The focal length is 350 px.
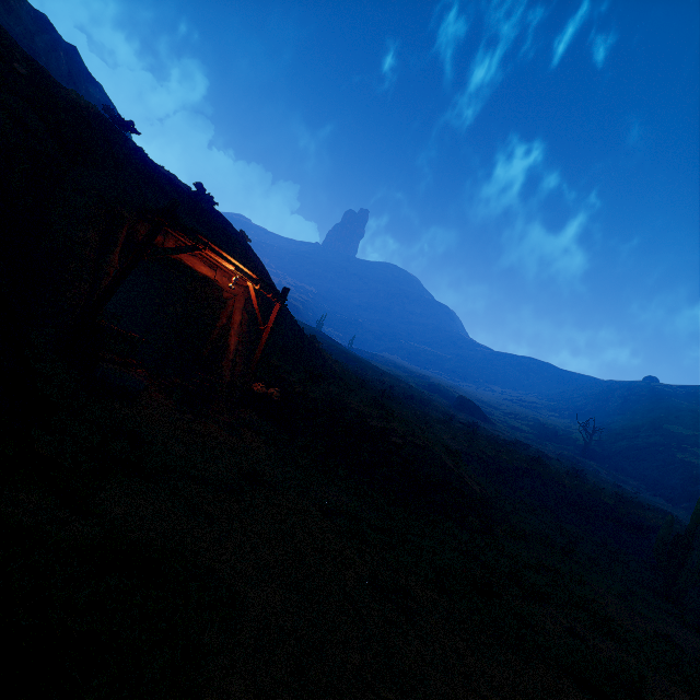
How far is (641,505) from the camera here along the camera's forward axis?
23656 mm

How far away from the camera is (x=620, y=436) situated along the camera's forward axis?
57.6 metres

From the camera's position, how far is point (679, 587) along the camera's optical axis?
12562mm

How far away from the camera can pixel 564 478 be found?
76.3 ft

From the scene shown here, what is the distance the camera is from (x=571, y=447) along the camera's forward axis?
5544 centimetres

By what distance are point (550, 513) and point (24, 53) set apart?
29.4 meters

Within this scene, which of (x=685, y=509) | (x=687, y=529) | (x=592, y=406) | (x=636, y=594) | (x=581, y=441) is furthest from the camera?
(x=592, y=406)

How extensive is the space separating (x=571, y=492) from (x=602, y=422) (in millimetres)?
59721

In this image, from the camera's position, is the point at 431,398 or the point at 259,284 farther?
the point at 431,398

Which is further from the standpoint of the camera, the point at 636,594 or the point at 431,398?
the point at 431,398

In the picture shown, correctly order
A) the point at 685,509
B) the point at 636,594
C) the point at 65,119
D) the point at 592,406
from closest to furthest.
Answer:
the point at 65,119
the point at 636,594
the point at 685,509
the point at 592,406

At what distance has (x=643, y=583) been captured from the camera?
1400 centimetres

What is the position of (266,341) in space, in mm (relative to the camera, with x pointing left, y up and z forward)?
(3074, 301, 12859)

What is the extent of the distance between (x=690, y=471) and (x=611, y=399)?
4060 cm

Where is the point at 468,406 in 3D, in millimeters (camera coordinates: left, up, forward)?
(-18542, -8801, 54688)

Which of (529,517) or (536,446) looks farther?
(536,446)

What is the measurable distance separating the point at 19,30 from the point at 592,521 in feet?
173

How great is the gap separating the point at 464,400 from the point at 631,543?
36645 millimetres

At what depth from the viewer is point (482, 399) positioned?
75.4m

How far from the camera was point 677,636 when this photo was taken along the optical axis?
8.80m

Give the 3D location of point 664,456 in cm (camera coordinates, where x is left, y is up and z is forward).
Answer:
(-4217, -1430, 4694)

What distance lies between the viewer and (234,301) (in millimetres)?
14109

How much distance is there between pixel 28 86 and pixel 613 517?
1240 inches
